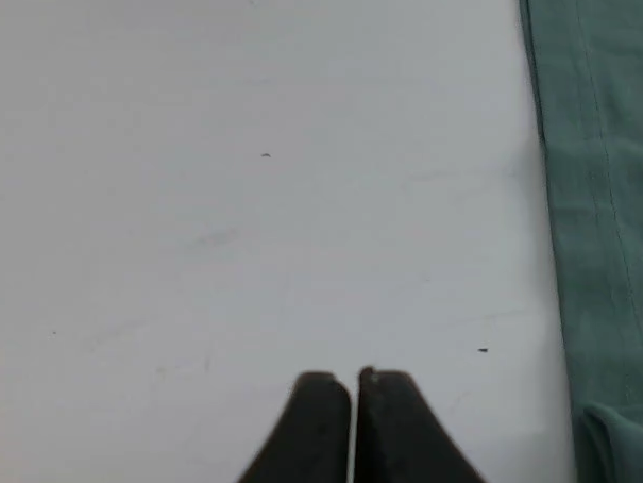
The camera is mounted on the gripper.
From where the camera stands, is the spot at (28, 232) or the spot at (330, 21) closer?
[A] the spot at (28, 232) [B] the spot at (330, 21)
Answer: A
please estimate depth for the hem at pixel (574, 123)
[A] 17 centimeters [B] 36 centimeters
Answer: B
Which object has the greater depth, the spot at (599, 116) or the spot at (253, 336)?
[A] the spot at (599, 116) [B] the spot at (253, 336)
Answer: A
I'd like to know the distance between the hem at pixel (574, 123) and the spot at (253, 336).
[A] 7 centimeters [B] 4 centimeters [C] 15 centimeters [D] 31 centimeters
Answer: C
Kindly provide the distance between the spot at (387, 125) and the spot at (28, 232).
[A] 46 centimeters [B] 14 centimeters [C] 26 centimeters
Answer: B
